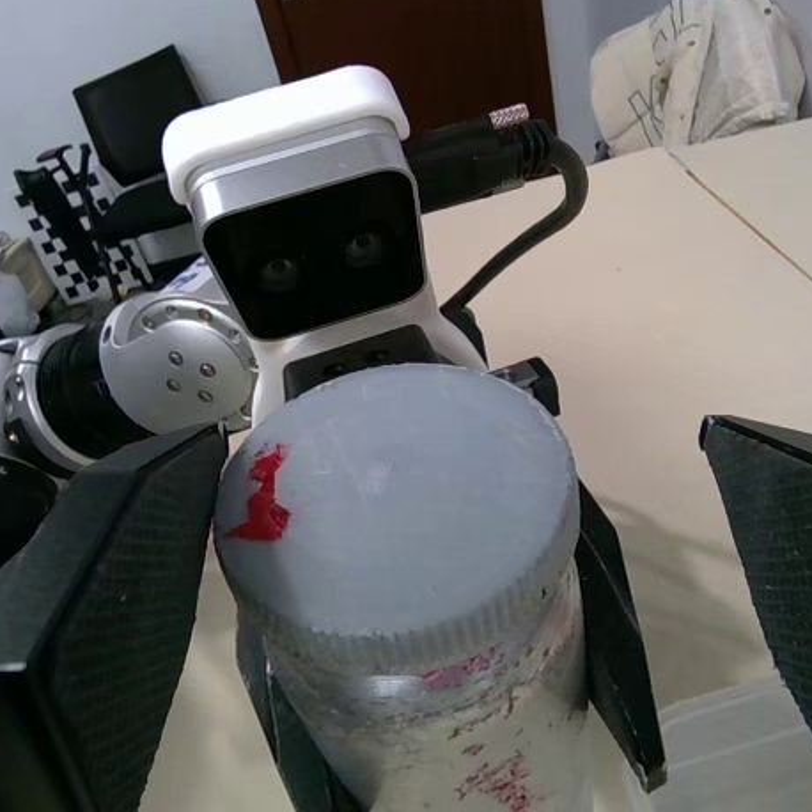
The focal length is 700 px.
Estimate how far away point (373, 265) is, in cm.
14.3
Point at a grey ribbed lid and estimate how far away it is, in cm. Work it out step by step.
Pixel: (398, 509)
Edges: (227, 573), (571, 463)
Span in pixels = √((571 - 227)² + (573 - 463)²) = 361 px
True span ≈ 4.5 cm
Distance from the camera = focal length · true span / span in pixels = 700 · 4.5 / 361 = 8.7 cm
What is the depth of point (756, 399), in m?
0.37
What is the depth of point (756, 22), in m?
1.03
